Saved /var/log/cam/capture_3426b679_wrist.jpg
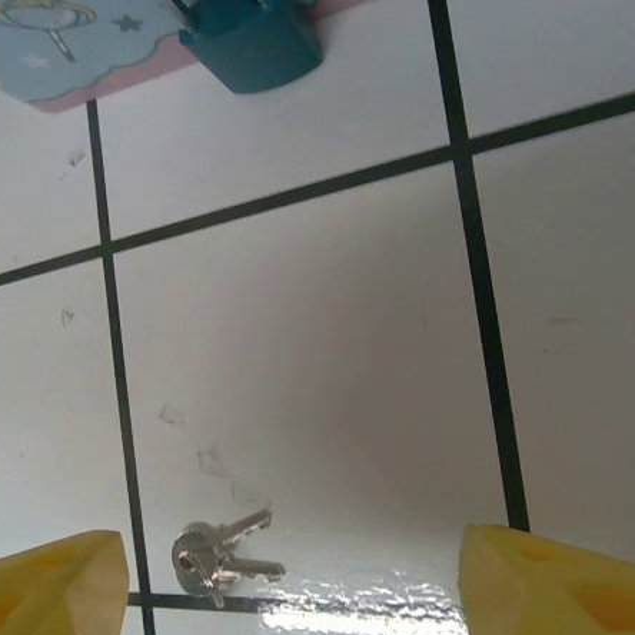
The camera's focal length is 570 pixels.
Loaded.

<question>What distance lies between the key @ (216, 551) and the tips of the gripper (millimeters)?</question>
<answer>60</answer>
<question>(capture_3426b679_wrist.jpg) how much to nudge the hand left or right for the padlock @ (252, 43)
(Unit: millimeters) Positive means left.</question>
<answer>8</answer>
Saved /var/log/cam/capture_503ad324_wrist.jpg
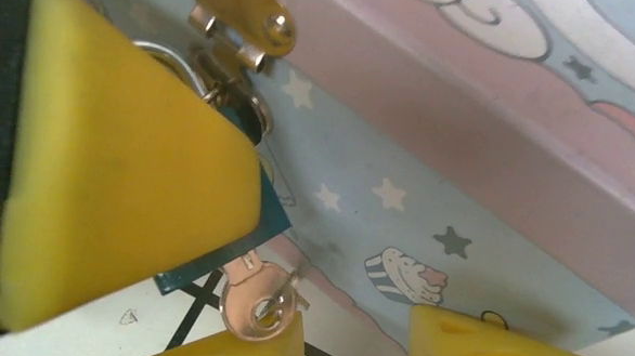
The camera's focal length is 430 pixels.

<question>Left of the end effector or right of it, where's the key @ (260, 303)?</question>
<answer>left</answer>
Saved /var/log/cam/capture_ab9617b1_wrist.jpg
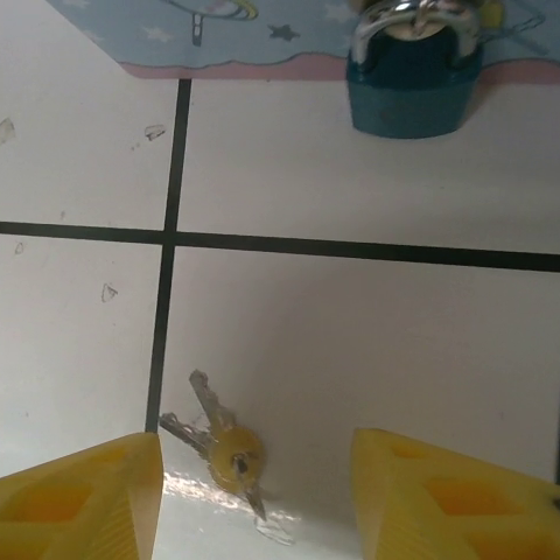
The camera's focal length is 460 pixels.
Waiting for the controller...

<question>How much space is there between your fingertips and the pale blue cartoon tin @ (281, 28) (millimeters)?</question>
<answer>88</answer>
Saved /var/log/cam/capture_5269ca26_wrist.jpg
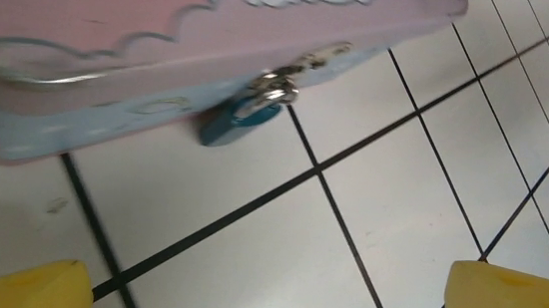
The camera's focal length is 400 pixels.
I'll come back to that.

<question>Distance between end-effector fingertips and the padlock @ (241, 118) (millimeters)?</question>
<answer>60</answer>
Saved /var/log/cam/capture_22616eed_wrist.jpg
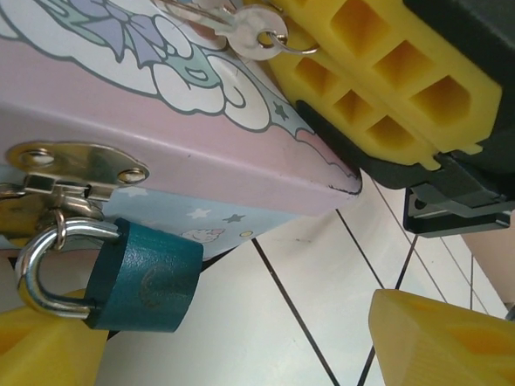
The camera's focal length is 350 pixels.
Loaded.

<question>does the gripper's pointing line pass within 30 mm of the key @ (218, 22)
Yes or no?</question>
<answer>No.</answer>
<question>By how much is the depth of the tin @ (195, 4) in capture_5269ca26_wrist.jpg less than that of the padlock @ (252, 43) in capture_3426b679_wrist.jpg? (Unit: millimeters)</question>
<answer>43</answer>
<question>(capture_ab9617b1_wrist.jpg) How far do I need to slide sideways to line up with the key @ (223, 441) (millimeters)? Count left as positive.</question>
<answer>8</answer>
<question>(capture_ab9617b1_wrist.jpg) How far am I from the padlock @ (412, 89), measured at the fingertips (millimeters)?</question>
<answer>78</answer>
